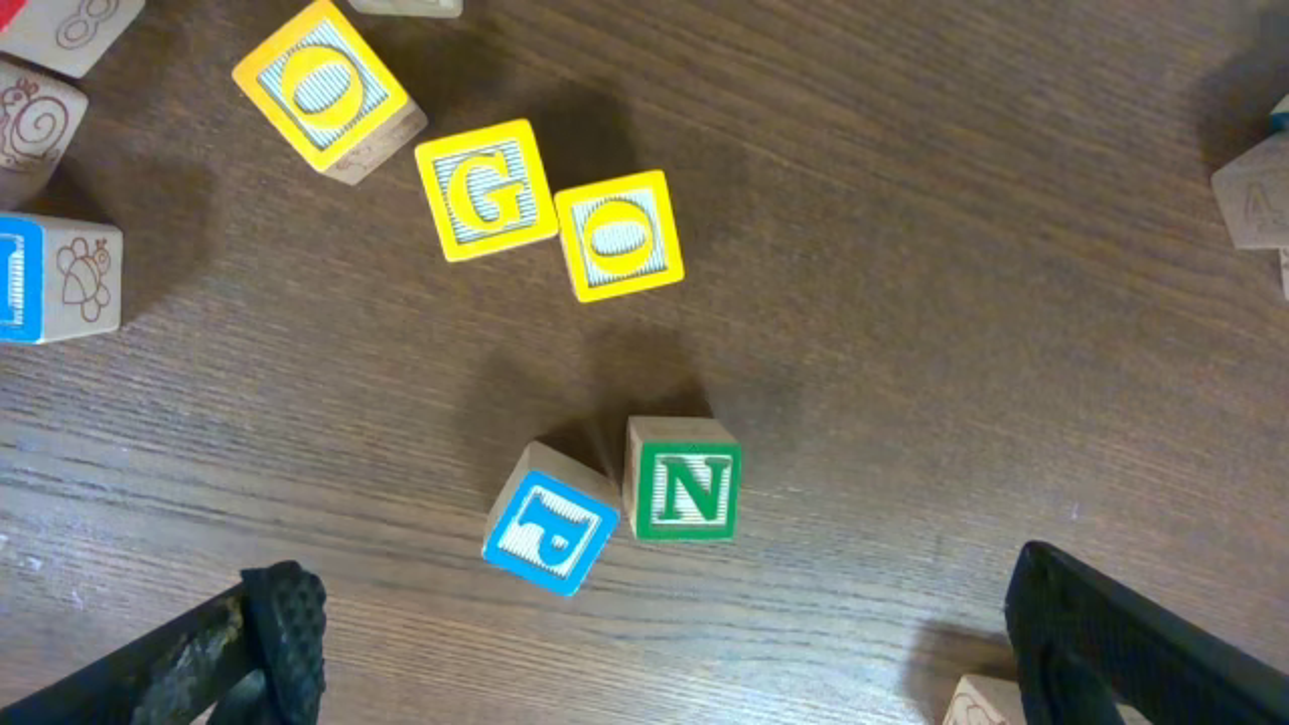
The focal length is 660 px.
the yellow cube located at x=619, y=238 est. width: 3.0 cm
